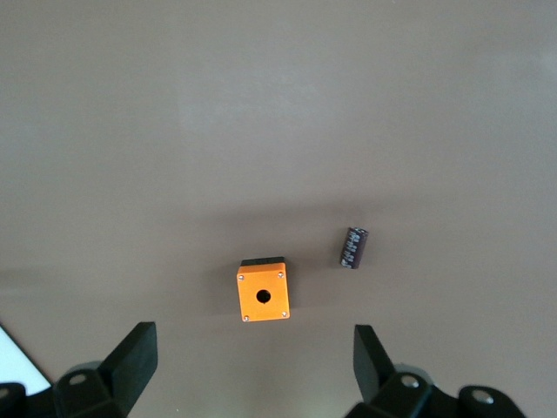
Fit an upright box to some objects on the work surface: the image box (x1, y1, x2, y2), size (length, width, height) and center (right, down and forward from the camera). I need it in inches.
orange box: [237, 257, 290, 322]; [3.3, 2.8, 2.5]; [-0.9, 4.8, 21.0] in
black cylindrical capacitor: [340, 227, 369, 269]; [2.5, 1.2, 1.0]; [4.7, 2.4, 21.2] in

